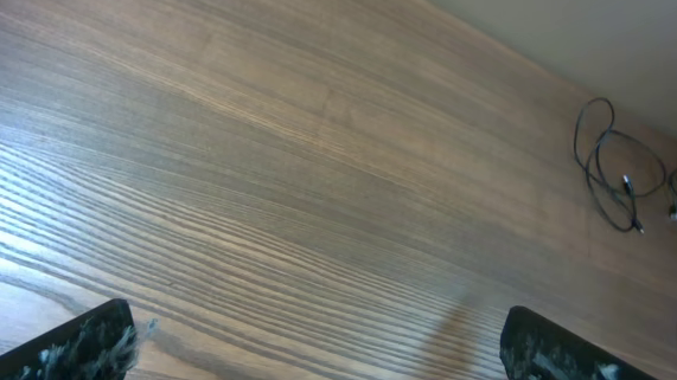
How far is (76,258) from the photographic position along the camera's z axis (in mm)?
328

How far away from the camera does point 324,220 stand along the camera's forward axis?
17.42 inches

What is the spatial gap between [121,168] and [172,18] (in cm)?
20.6

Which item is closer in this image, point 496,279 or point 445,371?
point 445,371

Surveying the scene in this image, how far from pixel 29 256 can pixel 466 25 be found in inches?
28.51

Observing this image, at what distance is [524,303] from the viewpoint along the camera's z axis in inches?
20.60

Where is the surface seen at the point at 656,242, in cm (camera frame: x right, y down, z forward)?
(56.8, 9.3, 70.4)

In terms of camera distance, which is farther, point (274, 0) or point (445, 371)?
point (274, 0)

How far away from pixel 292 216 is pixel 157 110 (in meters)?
0.19

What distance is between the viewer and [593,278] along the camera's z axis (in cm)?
60.0

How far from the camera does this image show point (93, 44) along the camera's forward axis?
401mm

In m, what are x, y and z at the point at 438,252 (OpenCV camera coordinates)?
(0.126, 0.079, 0.493)

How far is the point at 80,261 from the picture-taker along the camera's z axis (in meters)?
0.33

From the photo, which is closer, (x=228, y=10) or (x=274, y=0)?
(x=228, y=10)

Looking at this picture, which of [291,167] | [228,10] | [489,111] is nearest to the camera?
[291,167]

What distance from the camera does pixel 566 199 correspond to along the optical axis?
64.1 cm

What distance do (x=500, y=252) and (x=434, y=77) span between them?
0.28m

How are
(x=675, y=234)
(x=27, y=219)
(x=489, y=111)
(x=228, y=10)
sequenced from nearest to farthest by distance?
1. (x=27, y=219)
2. (x=228, y=10)
3. (x=489, y=111)
4. (x=675, y=234)

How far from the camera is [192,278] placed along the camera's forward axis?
36.2 centimetres

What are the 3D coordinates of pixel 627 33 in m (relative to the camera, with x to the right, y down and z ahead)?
(0.510, -0.277, 0.690)

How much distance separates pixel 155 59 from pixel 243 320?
0.30 m

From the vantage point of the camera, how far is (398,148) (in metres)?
0.53

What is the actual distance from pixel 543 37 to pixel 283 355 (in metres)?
0.71
